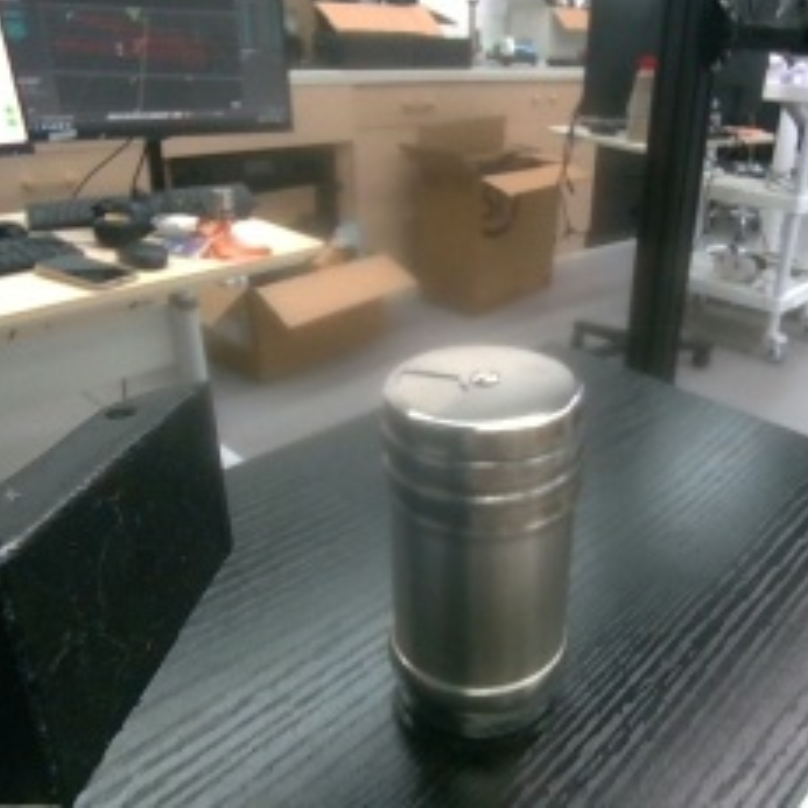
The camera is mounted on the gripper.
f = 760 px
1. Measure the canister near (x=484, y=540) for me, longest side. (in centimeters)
8.6 centimeters, roughly.
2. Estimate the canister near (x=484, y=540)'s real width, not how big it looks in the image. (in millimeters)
36 millimeters, roughly.
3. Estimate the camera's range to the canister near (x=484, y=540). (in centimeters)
Estimated at 14.5 centimeters.
